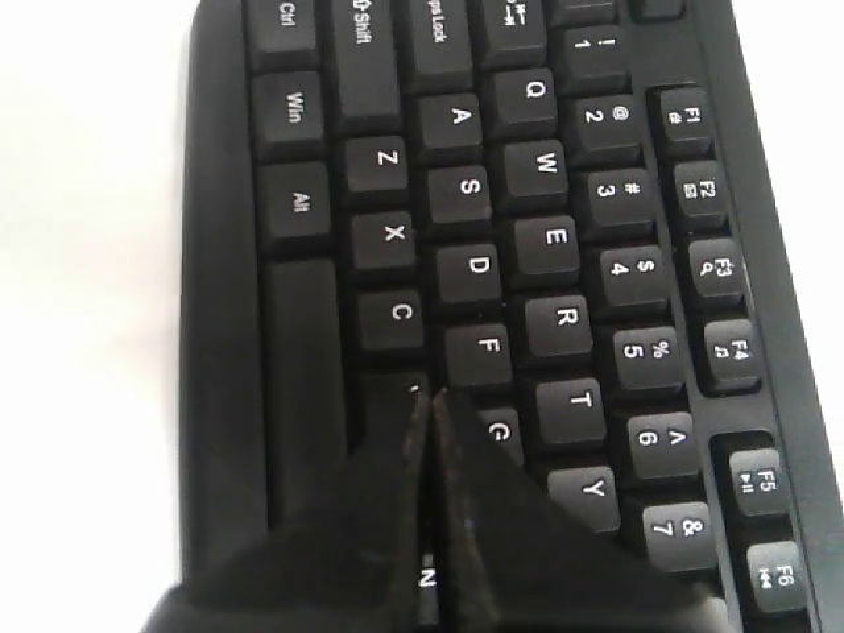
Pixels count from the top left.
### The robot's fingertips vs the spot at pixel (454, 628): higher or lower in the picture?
higher

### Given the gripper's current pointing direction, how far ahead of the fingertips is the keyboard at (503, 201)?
5.1 centimeters

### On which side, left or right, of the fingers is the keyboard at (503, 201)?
right

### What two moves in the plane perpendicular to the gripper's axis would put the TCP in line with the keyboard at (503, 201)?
1.9 centimeters right, 4.0 centimeters up

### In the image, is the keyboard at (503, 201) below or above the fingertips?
above

